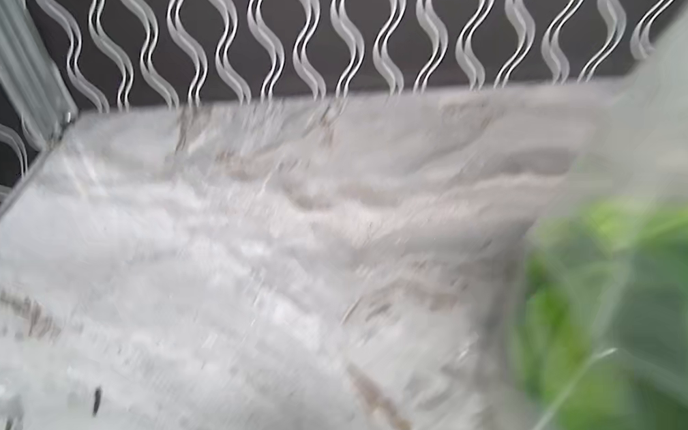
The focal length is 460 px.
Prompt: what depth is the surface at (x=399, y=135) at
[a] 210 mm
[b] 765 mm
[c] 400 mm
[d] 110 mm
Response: [c]

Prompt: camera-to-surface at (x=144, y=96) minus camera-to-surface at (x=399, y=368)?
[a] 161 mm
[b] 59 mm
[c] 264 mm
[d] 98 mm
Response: [c]

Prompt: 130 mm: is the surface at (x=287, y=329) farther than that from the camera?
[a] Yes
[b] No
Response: [a]

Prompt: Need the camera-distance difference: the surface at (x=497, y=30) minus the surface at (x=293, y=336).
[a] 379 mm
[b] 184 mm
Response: [b]

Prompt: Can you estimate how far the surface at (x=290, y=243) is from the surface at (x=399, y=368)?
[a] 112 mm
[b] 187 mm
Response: [a]

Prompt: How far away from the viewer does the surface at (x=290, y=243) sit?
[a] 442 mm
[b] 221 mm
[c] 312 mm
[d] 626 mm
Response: [c]

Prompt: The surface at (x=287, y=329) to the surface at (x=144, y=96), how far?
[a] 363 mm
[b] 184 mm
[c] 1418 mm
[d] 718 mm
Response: [a]

